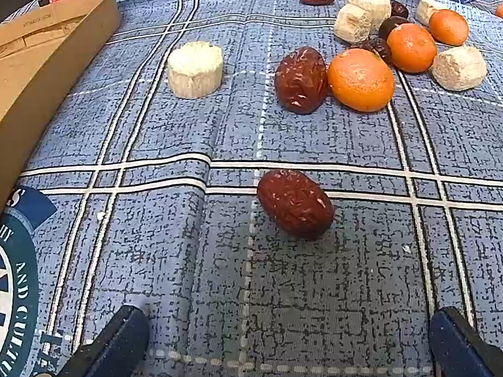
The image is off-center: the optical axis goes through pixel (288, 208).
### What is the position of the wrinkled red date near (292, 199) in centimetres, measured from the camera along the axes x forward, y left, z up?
(12.1, -0.1, 0.4)

